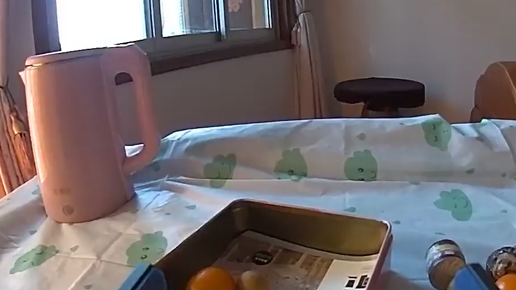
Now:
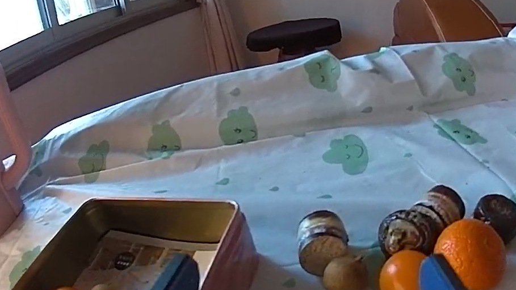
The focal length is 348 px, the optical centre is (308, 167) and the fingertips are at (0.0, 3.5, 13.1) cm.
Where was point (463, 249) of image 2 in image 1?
out of view
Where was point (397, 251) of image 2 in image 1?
[503, 275]
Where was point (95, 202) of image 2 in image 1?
[243, 202]
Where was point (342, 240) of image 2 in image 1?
[463, 263]
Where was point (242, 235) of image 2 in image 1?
[389, 250]
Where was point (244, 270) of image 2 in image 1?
[385, 277]
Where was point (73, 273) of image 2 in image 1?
[208, 260]
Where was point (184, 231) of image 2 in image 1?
[324, 242]
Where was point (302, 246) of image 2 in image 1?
[434, 264]
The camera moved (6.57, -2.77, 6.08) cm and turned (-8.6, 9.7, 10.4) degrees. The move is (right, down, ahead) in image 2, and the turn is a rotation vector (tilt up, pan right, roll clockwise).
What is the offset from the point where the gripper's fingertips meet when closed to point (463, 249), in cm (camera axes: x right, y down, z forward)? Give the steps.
Same point in image 1: out of view, so can't triangulate
Estimated depth ~ 17.1 cm
Right of the camera ~ 8.4 cm
Down from the camera ~ 4.4 cm
Offset = (right, down, depth) - fingertips = (8.4, 4.4, 17.1) - (0.0, 3.5, 13.1) = (8.4, 0.9, 4.0) cm
If I closed now, would that point be between the fingertips? no
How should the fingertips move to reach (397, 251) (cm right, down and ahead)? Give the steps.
Same point in image 1: (503, 275)
Lens distortion: too large to triangulate
Estimated depth ~ 20.2 cm
Right of the camera ~ 5.4 cm
Down from the camera ~ 5.1 cm
Offset = (right, down, depth) - fingertips = (5.4, 5.1, 20.2) - (0.0, 3.5, 13.1) = (5.4, 1.6, 7.1) cm
If I closed now, would that point be between the fingertips? no
